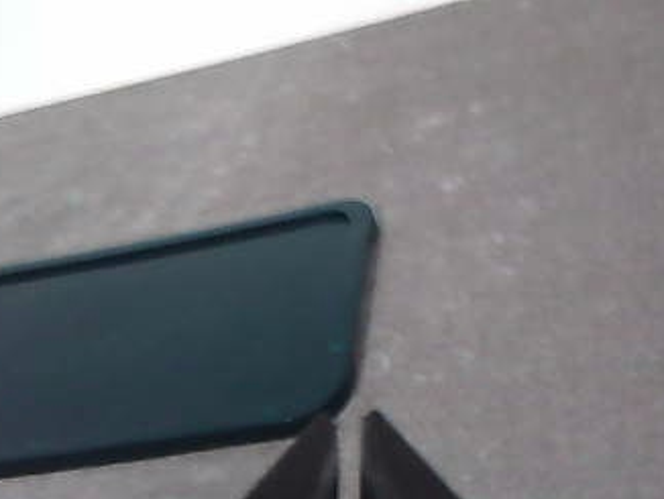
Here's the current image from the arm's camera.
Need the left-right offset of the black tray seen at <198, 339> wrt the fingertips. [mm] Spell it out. left by sixty-eight millimetres
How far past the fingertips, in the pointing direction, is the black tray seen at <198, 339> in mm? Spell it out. two hundred seventy-seven millimetres
